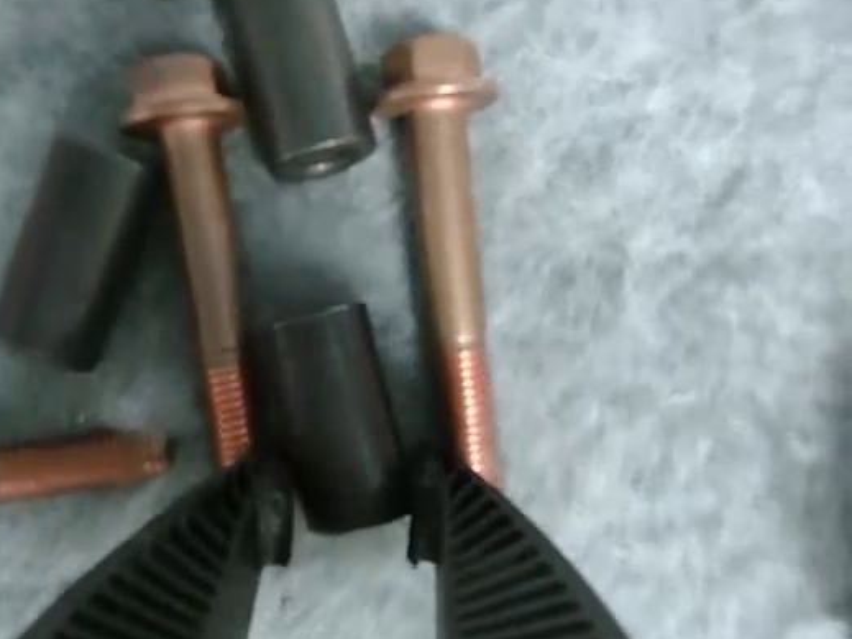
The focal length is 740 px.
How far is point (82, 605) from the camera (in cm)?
8.6
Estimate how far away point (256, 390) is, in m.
0.122
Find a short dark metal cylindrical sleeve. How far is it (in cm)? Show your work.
Position in the image: (320, 370)
Endpoints: (306, 316), (359, 526)
Apparent size = sqrt((359 - 306)^2 + (526 - 316)^2) = 217 px
Actual size: about 3.3 cm
Distance = focal length * actual size / apparent size = 740 * 3.3 / 217 = 11.3 cm
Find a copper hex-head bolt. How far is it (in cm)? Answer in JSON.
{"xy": [437, 87], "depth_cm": 11.3}
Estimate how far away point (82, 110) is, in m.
0.127
